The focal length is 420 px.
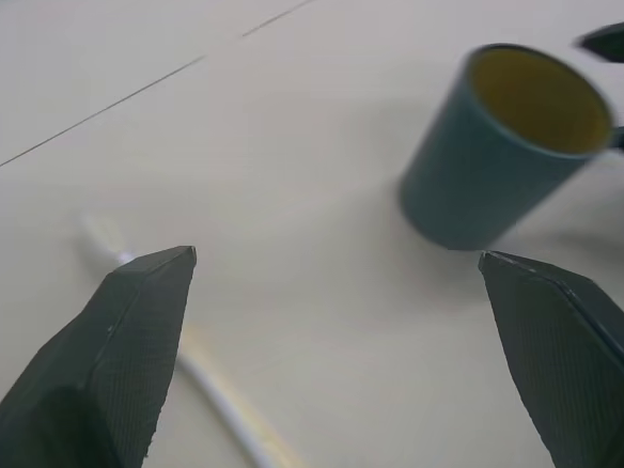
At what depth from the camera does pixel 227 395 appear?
0.609ft

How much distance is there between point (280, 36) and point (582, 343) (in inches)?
12.74

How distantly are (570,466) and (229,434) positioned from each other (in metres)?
0.14

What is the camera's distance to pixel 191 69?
0.980 ft

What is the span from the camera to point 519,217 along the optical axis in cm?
22.8

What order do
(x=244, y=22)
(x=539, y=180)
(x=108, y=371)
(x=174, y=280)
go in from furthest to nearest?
(x=244, y=22) → (x=539, y=180) → (x=174, y=280) → (x=108, y=371)

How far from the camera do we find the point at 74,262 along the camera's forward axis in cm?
21.0

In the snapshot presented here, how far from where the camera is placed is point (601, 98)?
0.21 metres

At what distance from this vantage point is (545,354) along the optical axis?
7.5 cm

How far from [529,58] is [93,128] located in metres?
0.26

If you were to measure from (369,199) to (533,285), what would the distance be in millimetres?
179

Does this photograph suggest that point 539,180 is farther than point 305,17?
No

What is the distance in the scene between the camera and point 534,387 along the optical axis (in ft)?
0.25

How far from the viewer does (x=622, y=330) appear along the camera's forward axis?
6.3 cm

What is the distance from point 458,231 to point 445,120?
0.06 metres

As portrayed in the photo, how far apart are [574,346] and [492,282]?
0.100ft

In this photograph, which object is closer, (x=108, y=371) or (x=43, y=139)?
(x=108, y=371)

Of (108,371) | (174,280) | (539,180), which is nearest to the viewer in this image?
(108,371)

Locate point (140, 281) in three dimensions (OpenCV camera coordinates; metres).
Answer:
(-0.030, 0.008, 0.072)

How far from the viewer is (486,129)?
18.9cm

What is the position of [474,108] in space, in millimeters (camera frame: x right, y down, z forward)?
(74, -57, 190)

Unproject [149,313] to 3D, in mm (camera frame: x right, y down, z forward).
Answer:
(-28, 14, 73)
